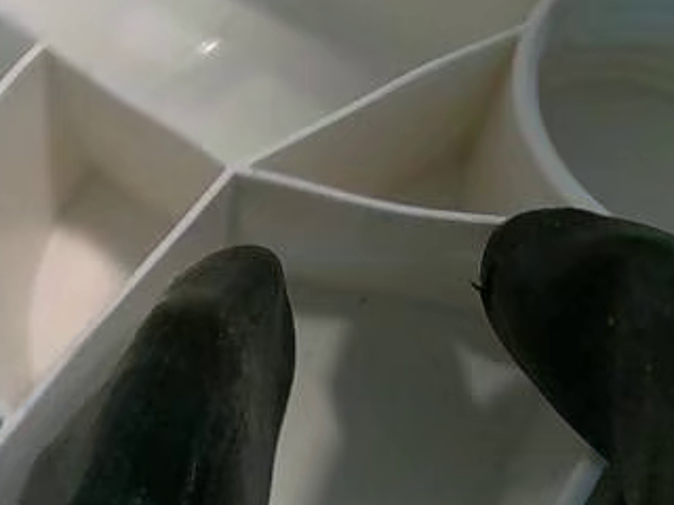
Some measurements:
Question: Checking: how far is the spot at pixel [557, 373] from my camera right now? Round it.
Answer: approximately 9 cm

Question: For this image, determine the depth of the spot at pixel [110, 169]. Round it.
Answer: approximately 13 cm

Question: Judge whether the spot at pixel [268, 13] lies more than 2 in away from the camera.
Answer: yes

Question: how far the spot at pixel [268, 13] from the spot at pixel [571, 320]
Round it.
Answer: approximately 9 cm

